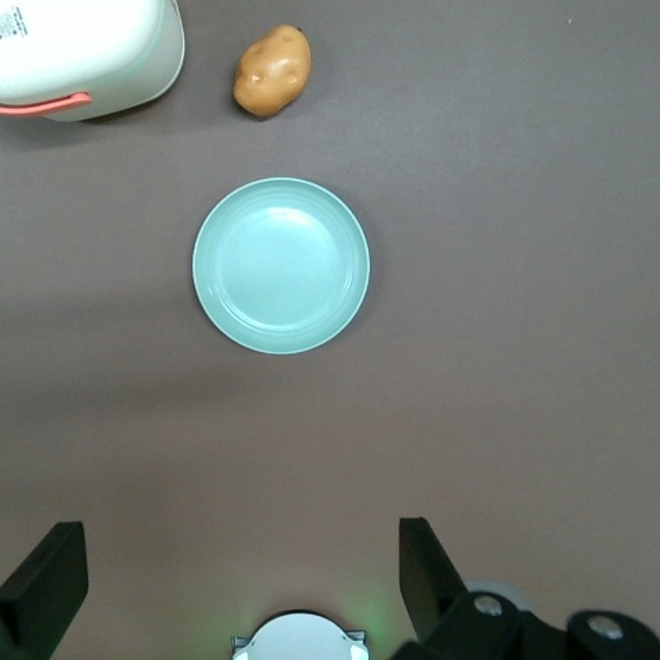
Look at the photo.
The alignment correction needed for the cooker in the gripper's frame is 168 millimetres to the left and 235 millimetres up.
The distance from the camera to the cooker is 406 millimetres.
